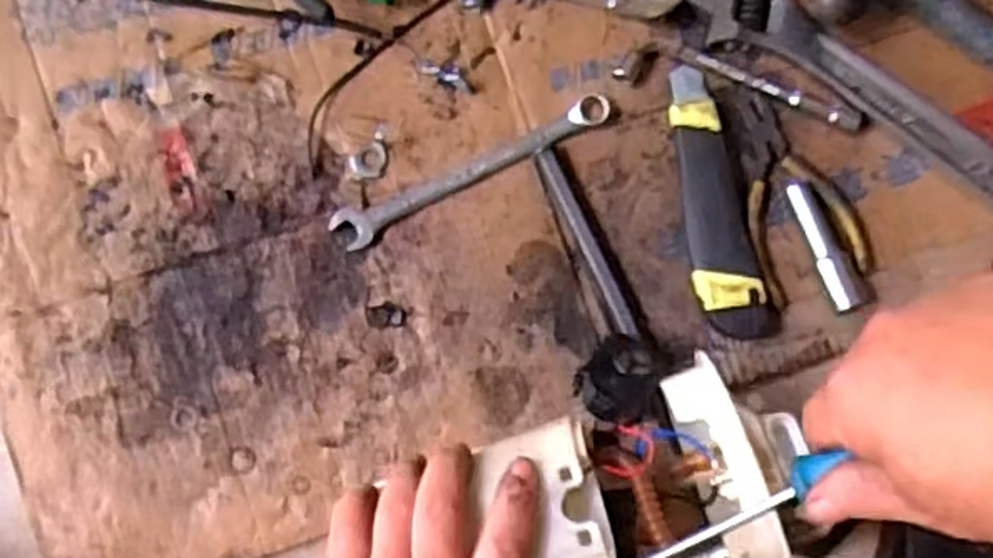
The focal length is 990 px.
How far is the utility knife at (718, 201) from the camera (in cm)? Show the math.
Opposite edges: (670, 71), (746, 340)
Actual span across the view ≈ 16.3 cm
Apparent span = √((746 − 670)² + (340 − 71)²) = 280 px
Distance = focal length × actual span ÷ apparent span = 990 × 16.3 ÷ 280 = 57.6 cm
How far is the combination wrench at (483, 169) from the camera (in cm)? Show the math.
Opposite edges: (333, 231), (613, 102)
Actual span across the view ≈ 18.0 cm
Apparent span = √((613 − 333)² + (231 − 102)²) = 308 px
Distance = focal length × actual span ÷ apparent span = 990 × 18.0 ÷ 308 = 57.9 cm
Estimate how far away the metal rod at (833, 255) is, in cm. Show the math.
Opposite edges: (792, 180), (857, 308)
Actual span across the view ≈ 8.4 cm
Apparent span = √((857 − 792)² + (308 − 180)²) = 144 px
Distance = focal length × actual span ÷ apparent span = 990 × 8.4 ÷ 144 = 57.8 cm
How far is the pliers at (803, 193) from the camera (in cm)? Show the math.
Opposite edges: (757, 92), (836, 311)
Actual span across the view ≈ 13.9 cm
Apparent span = √((836 − 757)² + (311 − 92)²) = 233 px
Distance = focal length × actual span ÷ apparent span = 990 × 13.9 ÷ 233 = 59.1 cm
